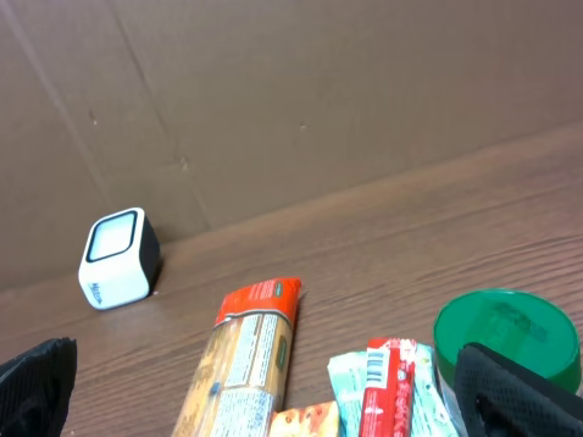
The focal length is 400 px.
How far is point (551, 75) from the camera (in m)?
0.538
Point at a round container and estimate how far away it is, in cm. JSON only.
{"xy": [503, 319], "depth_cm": 20.5}
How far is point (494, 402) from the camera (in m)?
0.078
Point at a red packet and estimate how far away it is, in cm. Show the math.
Pixel: (383, 357)
Endpoints: (366, 386), (396, 389)
Size in the image = sqrt((396 - 366)**2 + (389 - 386)**2) = 30 px
Real size ~ 1.9 cm
Depth = focal length * real size / size in the image = 400 * 1.9 / 30 = 25.3 cm
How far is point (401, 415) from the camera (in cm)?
23.2
